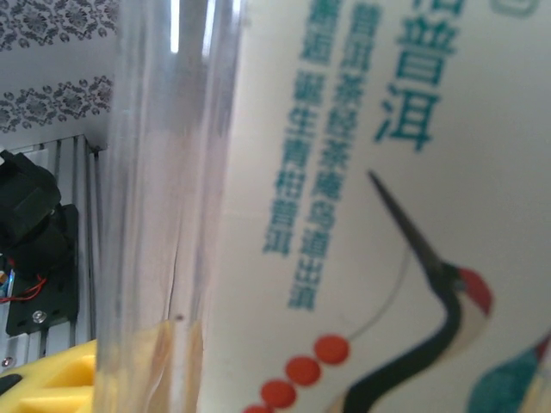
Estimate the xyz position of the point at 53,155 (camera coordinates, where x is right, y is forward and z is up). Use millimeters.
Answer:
(-405, 613, 100)

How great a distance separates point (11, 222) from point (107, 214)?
166mm

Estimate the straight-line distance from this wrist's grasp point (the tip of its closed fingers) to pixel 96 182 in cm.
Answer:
57.0

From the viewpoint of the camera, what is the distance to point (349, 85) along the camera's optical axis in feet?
0.175

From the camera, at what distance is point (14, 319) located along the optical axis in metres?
0.372

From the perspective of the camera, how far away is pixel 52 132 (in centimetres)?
63.6

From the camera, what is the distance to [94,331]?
0.371m

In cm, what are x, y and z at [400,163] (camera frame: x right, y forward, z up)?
(2.0, 5.4, 0.8)

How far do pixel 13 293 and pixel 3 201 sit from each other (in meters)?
0.131

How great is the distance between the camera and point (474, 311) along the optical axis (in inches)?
2.22

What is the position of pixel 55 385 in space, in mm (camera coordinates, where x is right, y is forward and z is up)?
(-40, 60, -32)

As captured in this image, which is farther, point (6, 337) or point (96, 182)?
point (96, 182)

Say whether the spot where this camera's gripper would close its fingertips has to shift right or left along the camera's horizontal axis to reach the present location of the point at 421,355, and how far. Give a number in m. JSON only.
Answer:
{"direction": "right", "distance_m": 0.024}

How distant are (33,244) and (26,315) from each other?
0.079 meters

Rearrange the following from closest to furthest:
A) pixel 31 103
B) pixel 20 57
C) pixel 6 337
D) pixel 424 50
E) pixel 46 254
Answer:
pixel 424 50
pixel 6 337
pixel 46 254
pixel 20 57
pixel 31 103

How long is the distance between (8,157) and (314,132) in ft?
1.321

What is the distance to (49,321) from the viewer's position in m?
0.369

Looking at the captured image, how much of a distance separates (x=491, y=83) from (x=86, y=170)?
652 mm

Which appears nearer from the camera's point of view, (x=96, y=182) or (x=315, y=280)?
(x=315, y=280)

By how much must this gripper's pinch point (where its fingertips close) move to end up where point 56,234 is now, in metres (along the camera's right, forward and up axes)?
(-0.272, 0.322, 0.005)

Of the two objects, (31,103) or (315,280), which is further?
(31,103)

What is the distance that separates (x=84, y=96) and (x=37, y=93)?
0.238 feet

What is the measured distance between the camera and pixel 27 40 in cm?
53.0

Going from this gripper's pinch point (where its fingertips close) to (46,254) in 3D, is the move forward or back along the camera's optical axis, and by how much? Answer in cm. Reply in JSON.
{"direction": "forward", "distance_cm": 31.0}

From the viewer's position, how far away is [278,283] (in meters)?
0.056

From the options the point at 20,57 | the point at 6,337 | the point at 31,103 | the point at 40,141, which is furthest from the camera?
the point at 40,141

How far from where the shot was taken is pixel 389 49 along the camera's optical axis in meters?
0.053
